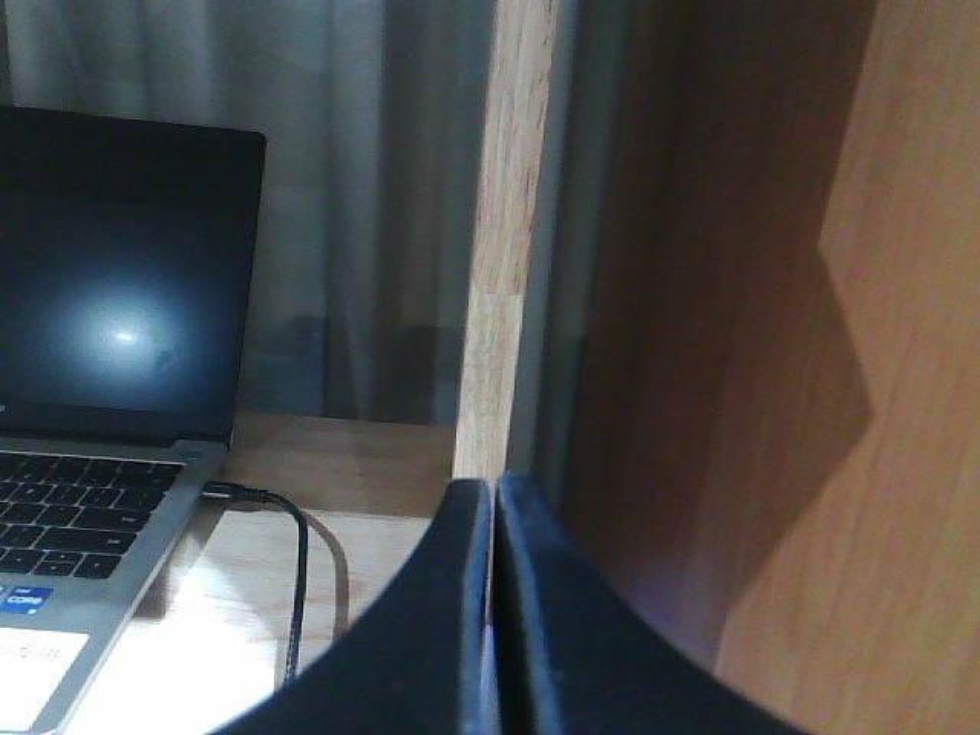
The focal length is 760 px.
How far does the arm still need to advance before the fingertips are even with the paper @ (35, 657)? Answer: 15.0cm from the fingertips.
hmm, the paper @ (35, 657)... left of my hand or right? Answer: For the paper @ (35, 657), it's left.
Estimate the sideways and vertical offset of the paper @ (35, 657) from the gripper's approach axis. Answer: It's 18.6cm left and 16.5cm down.
